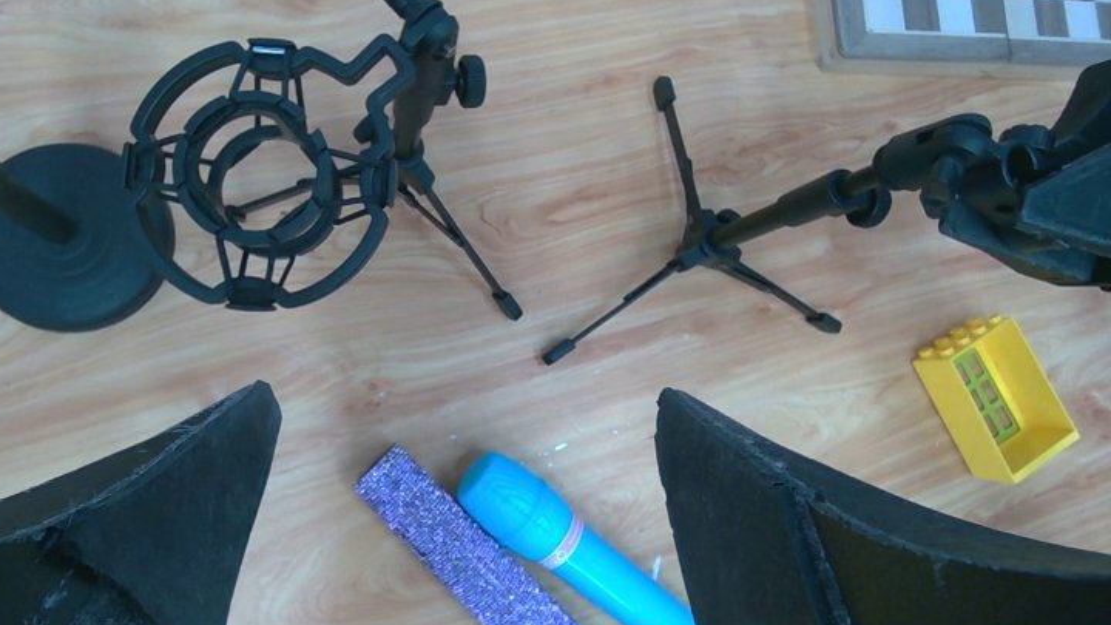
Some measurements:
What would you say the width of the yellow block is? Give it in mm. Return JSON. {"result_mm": 77}
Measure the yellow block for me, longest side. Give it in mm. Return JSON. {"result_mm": 108}
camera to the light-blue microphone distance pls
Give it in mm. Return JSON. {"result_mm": 376}
